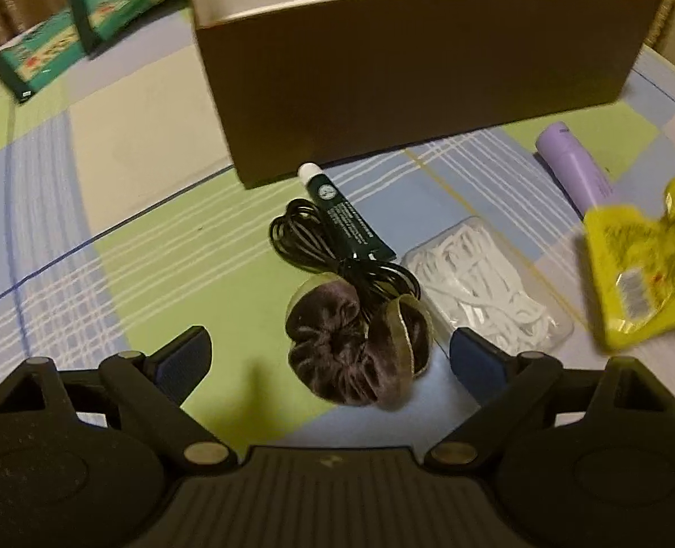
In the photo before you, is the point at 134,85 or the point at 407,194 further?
the point at 134,85

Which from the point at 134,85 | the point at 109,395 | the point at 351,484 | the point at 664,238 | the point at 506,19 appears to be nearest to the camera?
the point at 351,484

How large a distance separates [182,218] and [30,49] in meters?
0.346

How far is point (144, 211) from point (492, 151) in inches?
9.64

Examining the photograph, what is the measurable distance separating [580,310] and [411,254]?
0.358 feet

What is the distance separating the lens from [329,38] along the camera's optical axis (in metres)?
0.185

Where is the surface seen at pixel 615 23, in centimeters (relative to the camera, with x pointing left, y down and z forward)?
(-20.4, -17.4, 21.5)

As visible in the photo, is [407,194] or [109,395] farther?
[407,194]

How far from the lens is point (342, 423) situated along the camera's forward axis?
0.645 ft

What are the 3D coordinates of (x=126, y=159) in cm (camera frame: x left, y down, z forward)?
(16.0, -8.4, 28.3)

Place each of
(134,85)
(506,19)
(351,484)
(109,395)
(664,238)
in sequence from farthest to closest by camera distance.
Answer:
(134,85)
(506,19)
(664,238)
(109,395)
(351,484)

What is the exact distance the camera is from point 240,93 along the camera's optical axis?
0.656 ft

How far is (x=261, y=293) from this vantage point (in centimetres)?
23.3

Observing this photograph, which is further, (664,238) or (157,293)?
(157,293)

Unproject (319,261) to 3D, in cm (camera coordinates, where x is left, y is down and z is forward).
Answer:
(0.9, -0.7, 22.4)

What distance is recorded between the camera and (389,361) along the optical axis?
0.537 feet

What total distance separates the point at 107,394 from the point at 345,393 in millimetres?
117

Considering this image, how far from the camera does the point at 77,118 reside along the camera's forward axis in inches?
12.14

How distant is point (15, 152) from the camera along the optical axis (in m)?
0.293

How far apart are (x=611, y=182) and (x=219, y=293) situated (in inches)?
11.09

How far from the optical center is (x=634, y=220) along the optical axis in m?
0.198

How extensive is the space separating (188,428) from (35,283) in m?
0.244

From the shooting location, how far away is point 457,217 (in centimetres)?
25.2
